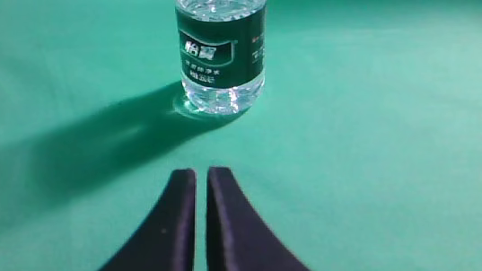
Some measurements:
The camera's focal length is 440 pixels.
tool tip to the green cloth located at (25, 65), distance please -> I'd put it at 31.3 cm.
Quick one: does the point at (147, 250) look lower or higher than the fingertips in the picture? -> The point at (147, 250) is lower in the picture.
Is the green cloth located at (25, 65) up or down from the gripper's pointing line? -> Move the gripper down.
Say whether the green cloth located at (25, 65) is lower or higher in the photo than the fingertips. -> The green cloth located at (25, 65) is higher in the photo.
